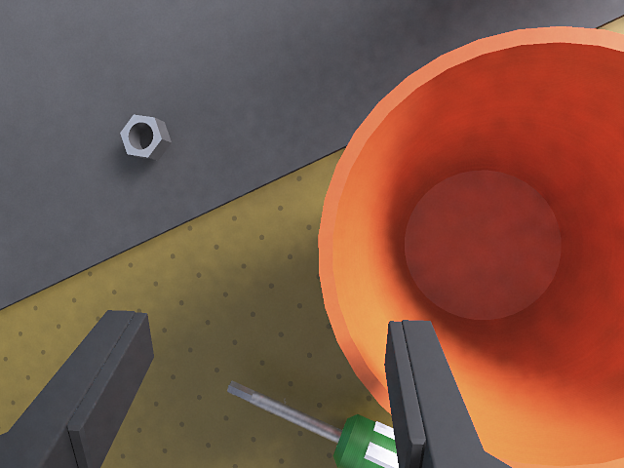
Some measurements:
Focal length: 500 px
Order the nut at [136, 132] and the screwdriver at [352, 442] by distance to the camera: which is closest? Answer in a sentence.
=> Of the screwdriver at [352, 442] and the nut at [136, 132], the one nearer the lens is the screwdriver.
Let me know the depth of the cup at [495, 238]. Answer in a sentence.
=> Looking through the camera, the cup at [495, 238] is about 7.1 inches away.
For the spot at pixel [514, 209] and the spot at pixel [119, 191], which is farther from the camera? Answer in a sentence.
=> Of the spot at pixel [514, 209] and the spot at pixel [119, 191], the more distant from the viewpoint is the spot at pixel [119, 191].
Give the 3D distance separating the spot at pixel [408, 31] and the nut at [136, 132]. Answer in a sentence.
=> Going straight from the spot at pixel [408, 31] to the nut at [136, 132] covers 4.5 inches.
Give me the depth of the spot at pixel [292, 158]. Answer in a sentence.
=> The depth of the spot at pixel [292, 158] is 7.7 inches.
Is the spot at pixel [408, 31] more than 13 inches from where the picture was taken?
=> no
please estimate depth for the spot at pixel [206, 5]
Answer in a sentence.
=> From the look of it, the spot at pixel [206, 5] is 8.0 inches from the camera.
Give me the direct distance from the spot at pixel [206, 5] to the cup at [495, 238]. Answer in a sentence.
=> Taking depth into account, the spot at pixel [206, 5] and the cup at [495, 238] are 5.7 inches apart.
